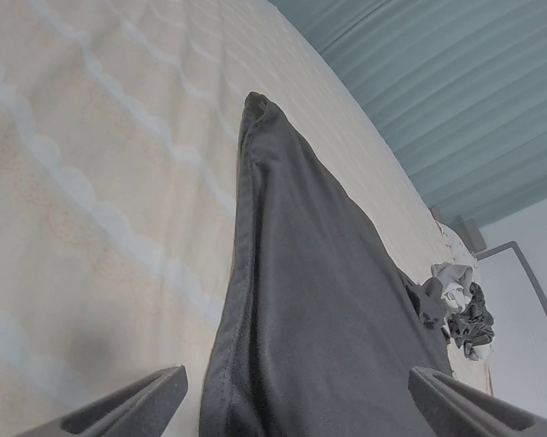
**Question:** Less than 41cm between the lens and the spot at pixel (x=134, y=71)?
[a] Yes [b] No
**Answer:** [a] Yes

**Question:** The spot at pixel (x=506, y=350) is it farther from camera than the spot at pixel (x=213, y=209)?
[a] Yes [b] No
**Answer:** [a] Yes

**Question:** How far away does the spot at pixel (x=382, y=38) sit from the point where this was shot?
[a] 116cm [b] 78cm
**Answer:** [a] 116cm

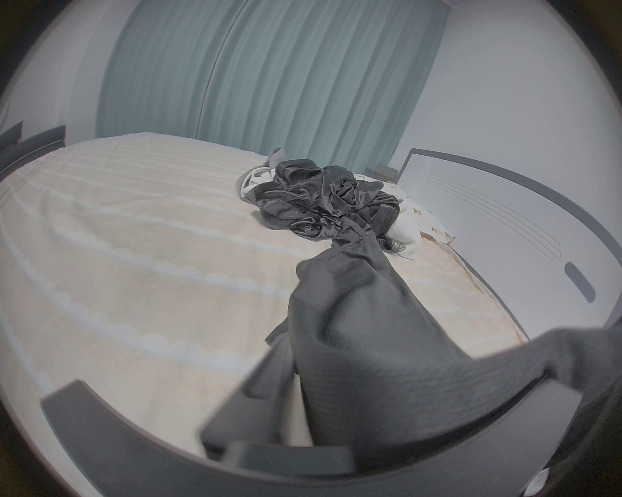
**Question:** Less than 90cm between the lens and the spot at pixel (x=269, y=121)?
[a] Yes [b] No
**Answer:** [b] No

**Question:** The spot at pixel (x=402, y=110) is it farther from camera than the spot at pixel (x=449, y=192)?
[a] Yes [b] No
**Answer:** [a] Yes

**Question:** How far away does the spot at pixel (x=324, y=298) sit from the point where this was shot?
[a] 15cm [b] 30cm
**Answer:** [a] 15cm

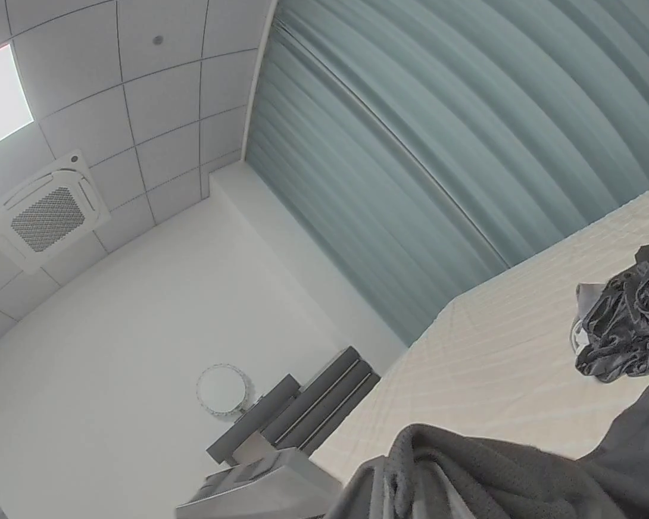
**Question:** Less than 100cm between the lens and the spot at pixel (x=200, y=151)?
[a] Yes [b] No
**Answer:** [b] No

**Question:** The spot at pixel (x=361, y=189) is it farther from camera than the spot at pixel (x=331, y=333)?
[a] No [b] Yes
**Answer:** [a] No

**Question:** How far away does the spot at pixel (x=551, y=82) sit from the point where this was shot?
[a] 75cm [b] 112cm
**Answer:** [b] 112cm

